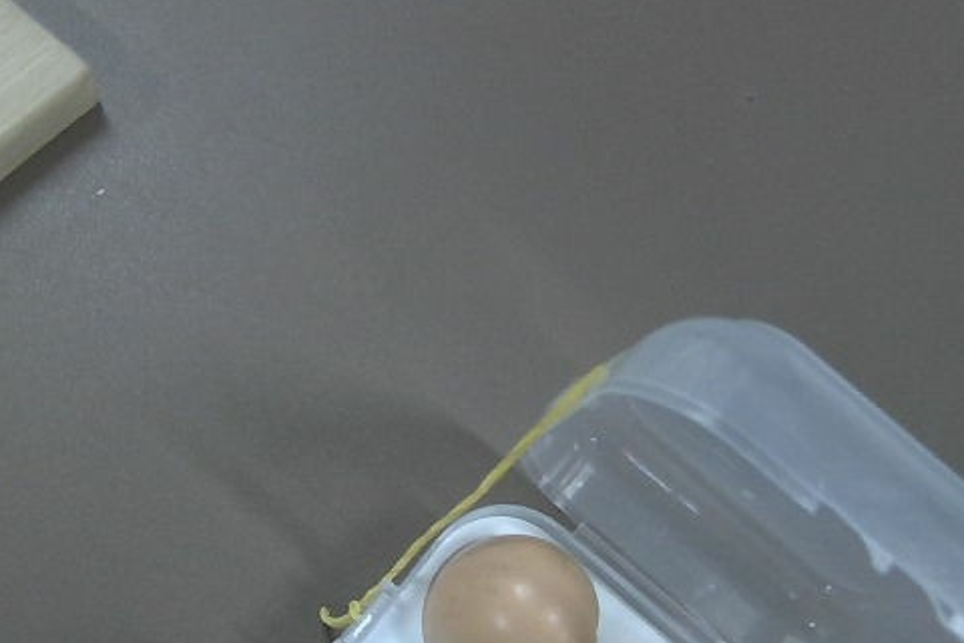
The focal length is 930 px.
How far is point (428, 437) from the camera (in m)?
0.286
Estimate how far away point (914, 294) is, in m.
0.343
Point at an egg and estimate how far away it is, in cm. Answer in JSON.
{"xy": [509, 611], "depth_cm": 21.7}
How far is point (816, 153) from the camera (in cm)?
35.1
